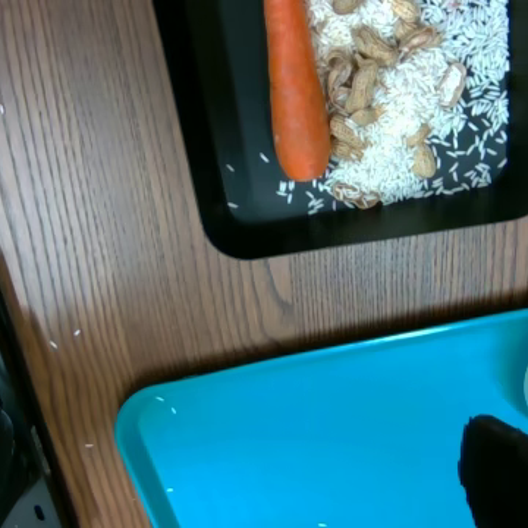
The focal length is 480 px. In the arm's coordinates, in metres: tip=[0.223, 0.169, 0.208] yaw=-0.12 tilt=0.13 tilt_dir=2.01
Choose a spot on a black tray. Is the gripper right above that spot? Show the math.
Black tray: at (210, 28)
Going straight down, the gripper lands at: (259, 203)
Offset right in the image ~ -0.030 m
Offset up in the image ~ 0.098 m
Image right, in the arm's axes = (cos(yaw), sin(yaw)) = (cos(-0.12), sin(-0.12)) = (0.993, -0.120)
Image up, in the arm's axes = (-sin(yaw), cos(yaw)) = (0.120, 0.993)
Move = offset right * image right + offset up * image up = -0.030 * (0.993, -0.120) + 0.098 * (0.120, 0.993) = (-0.018, 0.101) m
Goal = tip + move = (0.223, 0.169) + (-0.018, 0.101) = (0.205, 0.270) m
Distance to move = sqrt((-0.018)**2 + 0.101**2) = 0.103 m
Lined up (within 0.02 m)? 0.103 >= 0.02, so no
